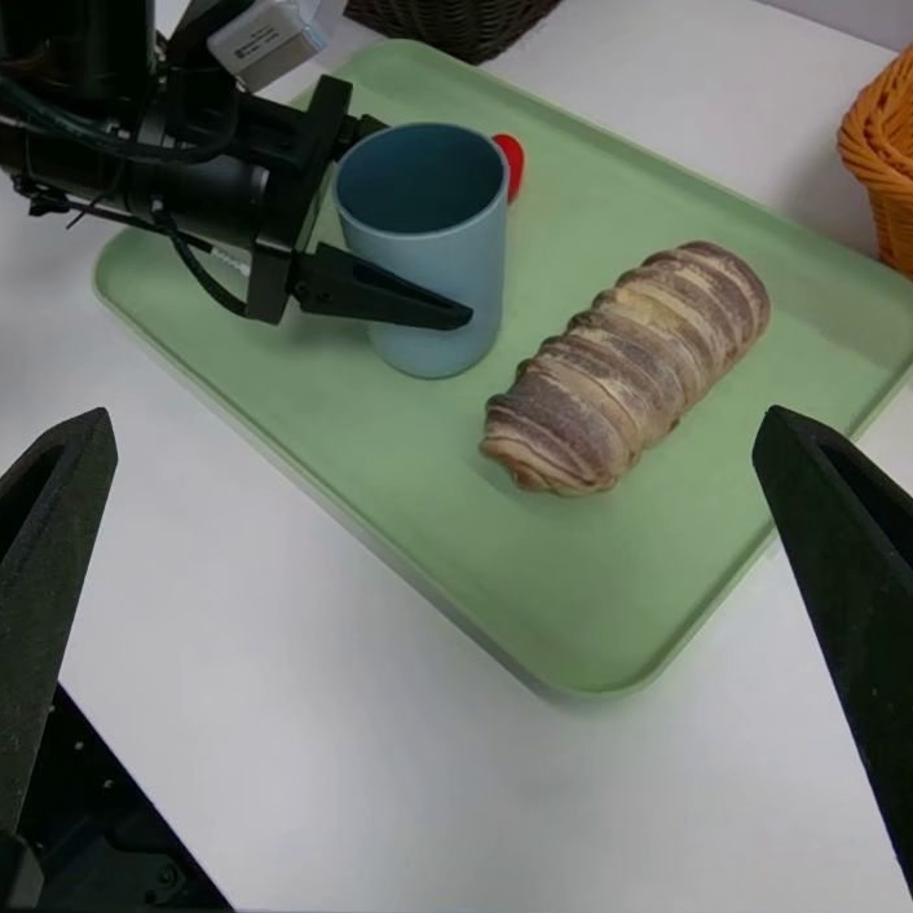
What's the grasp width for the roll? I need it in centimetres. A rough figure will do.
7
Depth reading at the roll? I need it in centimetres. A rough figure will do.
36
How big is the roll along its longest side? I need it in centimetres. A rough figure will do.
15
